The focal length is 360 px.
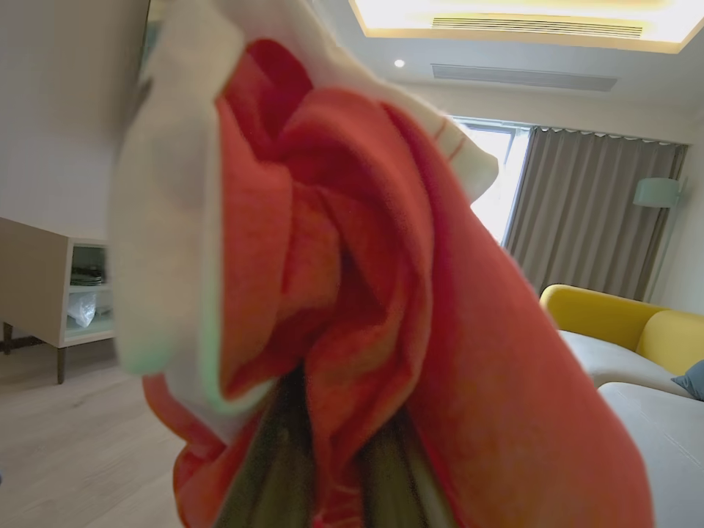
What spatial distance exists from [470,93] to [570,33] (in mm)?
967

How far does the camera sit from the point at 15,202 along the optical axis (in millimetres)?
1236

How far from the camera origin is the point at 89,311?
46.47 inches

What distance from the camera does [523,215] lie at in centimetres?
333.5

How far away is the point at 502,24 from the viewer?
246.8 centimetres

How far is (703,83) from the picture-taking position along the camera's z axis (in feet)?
8.221

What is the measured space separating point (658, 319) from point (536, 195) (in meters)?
1.492

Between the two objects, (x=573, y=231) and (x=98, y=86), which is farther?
(x=573, y=231)

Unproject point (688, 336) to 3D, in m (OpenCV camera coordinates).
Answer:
(1.650, 0.355, 1.811)

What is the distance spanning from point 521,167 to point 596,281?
1.181 meters

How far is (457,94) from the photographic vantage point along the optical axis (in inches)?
129.45

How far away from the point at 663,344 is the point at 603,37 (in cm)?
189.8

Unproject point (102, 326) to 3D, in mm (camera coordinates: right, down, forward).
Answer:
(-864, 218, 1212)

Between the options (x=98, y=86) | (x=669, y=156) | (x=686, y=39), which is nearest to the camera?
(x=98, y=86)

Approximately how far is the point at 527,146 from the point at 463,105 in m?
0.676

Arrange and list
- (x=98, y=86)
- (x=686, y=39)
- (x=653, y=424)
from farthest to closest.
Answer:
(x=686, y=39)
(x=98, y=86)
(x=653, y=424)

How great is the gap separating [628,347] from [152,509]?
103.96 inches

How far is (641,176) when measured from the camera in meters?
3.072

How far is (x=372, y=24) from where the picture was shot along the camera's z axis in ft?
8.903

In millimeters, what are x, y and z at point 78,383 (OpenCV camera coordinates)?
(-914, 400, 1161)

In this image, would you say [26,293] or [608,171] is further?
[608,171]

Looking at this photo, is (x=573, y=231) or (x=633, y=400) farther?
(x=573, y=231)

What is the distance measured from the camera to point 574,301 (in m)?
2.502
